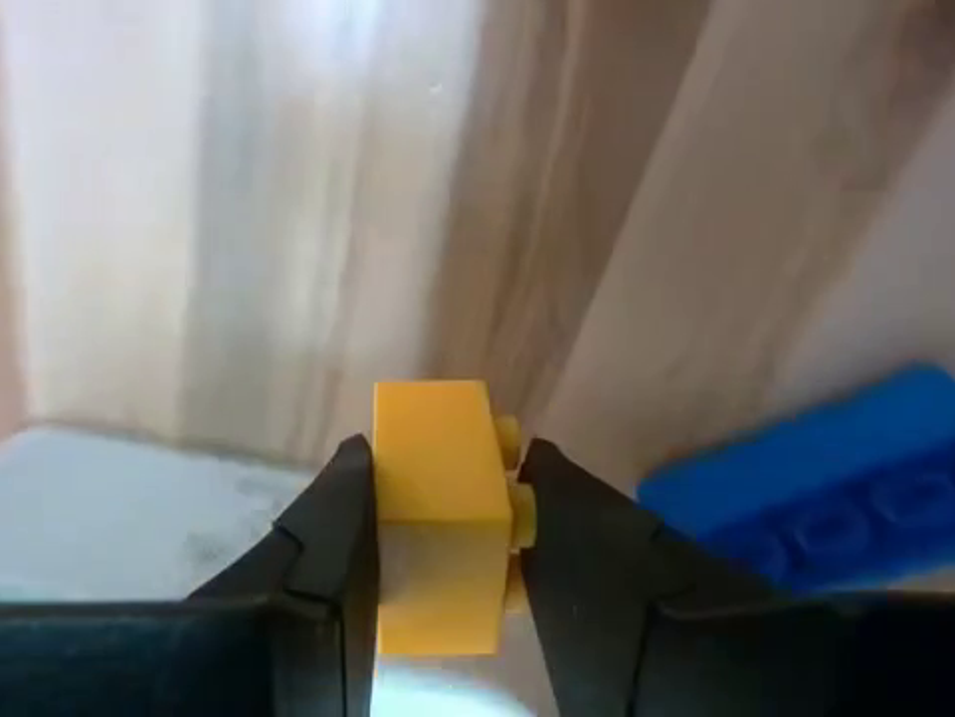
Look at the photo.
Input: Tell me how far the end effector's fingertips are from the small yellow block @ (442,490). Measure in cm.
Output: 1.6 cm
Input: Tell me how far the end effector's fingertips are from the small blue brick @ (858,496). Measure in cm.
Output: 8.4 cm
